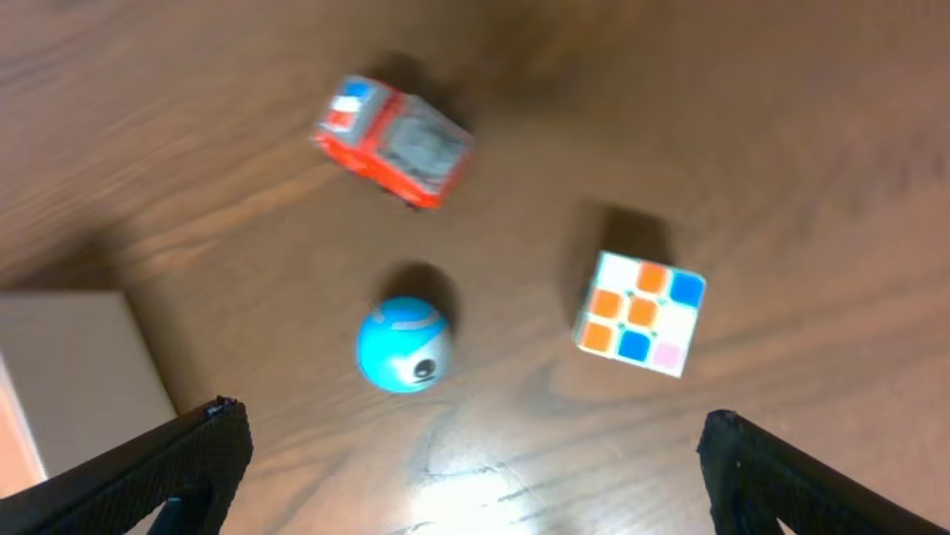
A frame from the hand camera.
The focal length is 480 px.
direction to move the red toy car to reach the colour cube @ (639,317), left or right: right
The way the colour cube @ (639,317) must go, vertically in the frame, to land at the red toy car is up.
